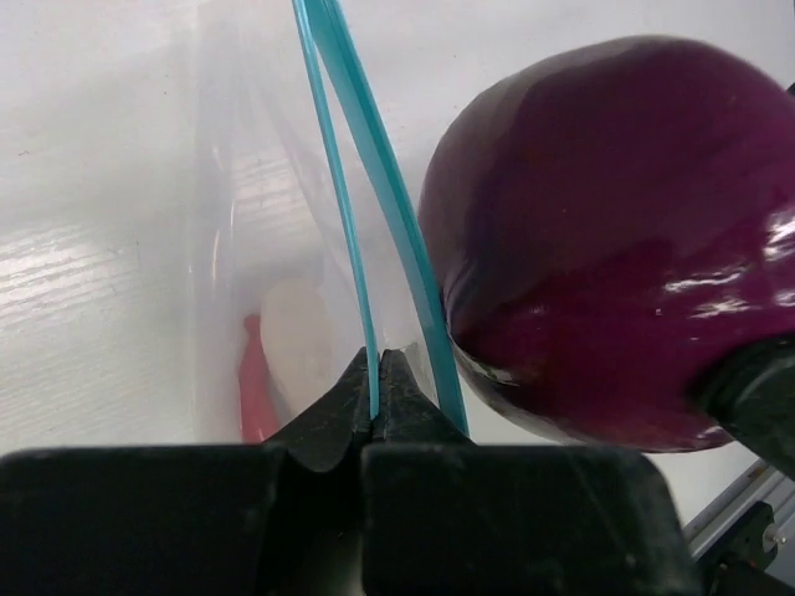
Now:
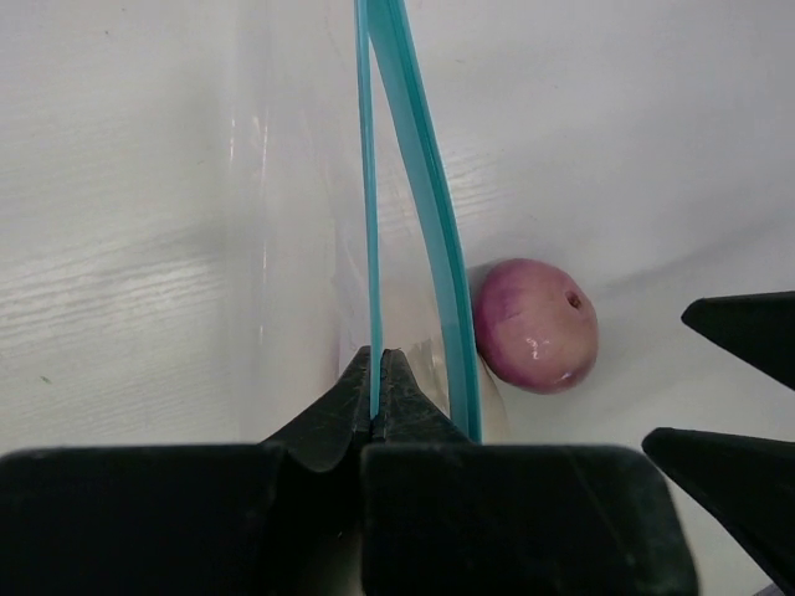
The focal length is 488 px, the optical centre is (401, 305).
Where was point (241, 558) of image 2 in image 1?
on the gripper
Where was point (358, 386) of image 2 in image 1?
on the gripper
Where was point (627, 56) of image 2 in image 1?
[528, 21]
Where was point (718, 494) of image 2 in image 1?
moved
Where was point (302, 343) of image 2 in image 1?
[186, 364]
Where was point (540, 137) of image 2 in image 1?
[443, 110]
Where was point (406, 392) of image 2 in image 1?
on the gripper
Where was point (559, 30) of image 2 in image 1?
out of view
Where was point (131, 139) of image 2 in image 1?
out of view
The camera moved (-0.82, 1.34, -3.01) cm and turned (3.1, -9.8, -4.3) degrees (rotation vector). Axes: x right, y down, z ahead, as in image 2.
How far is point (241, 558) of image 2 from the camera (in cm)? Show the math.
In image 1: it moves with the camera, so can't triangulate
Depth ≈ 3.2 cm
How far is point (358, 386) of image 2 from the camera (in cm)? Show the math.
In image 1: it moves with the camera, so can't triangulate
Depth ≈ 10.9 cm
